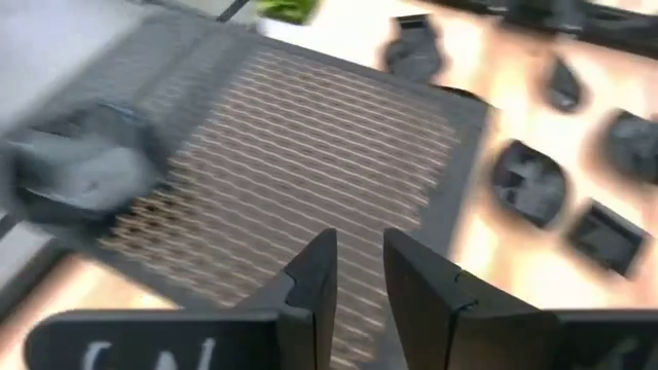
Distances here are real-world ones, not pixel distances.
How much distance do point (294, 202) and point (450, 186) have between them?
0.099 m

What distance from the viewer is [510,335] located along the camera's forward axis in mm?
42

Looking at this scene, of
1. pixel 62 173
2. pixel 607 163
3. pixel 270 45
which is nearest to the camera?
pixel 62 173

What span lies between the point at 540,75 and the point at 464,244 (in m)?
0.297

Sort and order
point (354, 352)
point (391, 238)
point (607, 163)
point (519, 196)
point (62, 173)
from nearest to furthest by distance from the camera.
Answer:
point (391, 238), point (354, 352), point (62, 173), point (519, 196), point (607, 163)

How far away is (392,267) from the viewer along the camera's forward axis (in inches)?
3.59

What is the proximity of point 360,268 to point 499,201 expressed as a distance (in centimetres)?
22.6

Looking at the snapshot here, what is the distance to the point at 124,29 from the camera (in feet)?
0.956

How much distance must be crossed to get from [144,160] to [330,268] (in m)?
0.172

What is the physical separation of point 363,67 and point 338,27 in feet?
0.954

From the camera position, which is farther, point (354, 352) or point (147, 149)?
point (147, 149)

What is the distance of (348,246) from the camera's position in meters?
0.190

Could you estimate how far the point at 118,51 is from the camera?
27.6cm

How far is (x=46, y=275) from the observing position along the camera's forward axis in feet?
1.032

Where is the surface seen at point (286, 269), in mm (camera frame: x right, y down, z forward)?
(-10, 19, 76)

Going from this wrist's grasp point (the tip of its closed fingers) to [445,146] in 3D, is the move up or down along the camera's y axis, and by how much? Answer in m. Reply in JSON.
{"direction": "up", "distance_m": 0.047}

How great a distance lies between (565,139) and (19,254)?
0.601m

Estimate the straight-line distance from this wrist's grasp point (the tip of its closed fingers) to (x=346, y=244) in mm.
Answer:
83

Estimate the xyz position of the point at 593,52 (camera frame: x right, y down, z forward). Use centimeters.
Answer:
(39.0, -20.1, 48.9)

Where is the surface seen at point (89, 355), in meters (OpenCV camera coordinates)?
(-0.026, 0.018, 0.035)

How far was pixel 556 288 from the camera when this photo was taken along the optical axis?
1.025ft

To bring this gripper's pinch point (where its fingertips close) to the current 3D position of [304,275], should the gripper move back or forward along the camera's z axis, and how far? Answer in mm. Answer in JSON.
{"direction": "back", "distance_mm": 38}

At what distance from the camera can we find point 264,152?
0.735ft

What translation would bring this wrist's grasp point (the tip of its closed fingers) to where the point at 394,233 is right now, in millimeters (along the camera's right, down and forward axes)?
(9, -5, -10)

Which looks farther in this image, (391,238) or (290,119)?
(290,119)

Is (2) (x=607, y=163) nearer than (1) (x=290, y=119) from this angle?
No

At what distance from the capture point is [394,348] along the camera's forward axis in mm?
163
